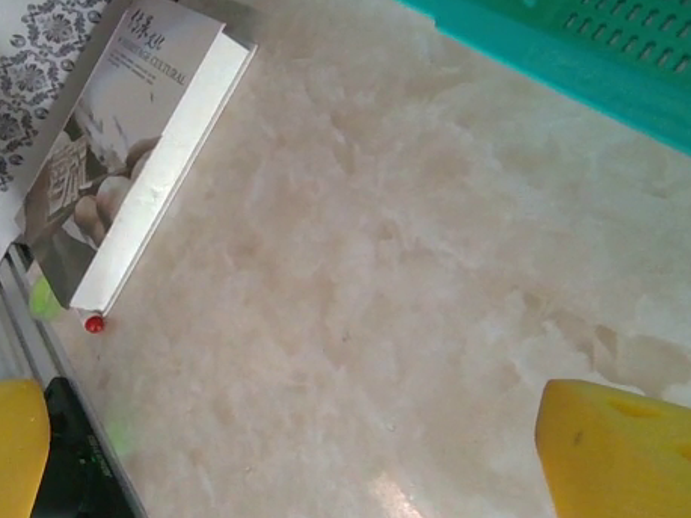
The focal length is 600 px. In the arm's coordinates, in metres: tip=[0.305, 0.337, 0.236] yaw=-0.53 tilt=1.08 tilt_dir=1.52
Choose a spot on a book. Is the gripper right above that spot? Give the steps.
Book: pixel (148, 150)
Going straight down, the gripper lands at: (634, 445)
Offset right in the image: about -0.295 m
Offset up in the image: about 0.227 m
Image right, in the arm's axes = (cos(yaw), sin(yaw)) = (cos(-0.53), sin(-0.53)) = (0.863, -0.506)
Image up, in the arm's axes = (-sin(yaw), cos(yaw)) = (0.506, 0.863)
Move = offset right * image right + offset up * image up = -0.295 * (0.863, -0.506) + 0.227 * (0.506, 0.863) = (-0.140, 0.345) m
Goal = tip + move = (0.305, 0.337) + (-0.140, 0.345) = (0.165, 0.682) m
Distance to move = sqrt((-0.140)^2 + 0.345^2) = 0.372 m
Lined up (within 0.02 m)? 0.372 >= 0.02, so no
